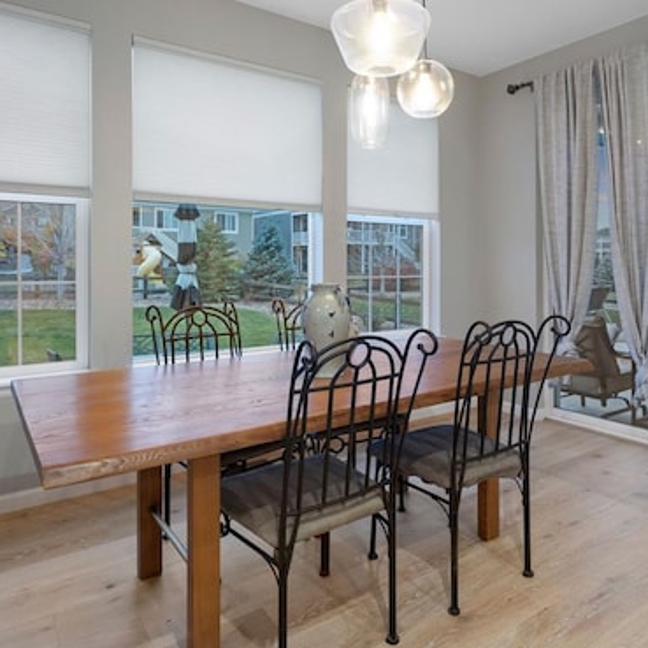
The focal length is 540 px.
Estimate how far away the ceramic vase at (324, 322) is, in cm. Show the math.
Endpoints: (320, 283), (320, 352)
Physical span ≈ 27.4 cm
Span in the image = 352 − 283 = 69 px
Distance = focal length × physical span / span in the image = 540 × 27.4 / 69 = 214.4 cm
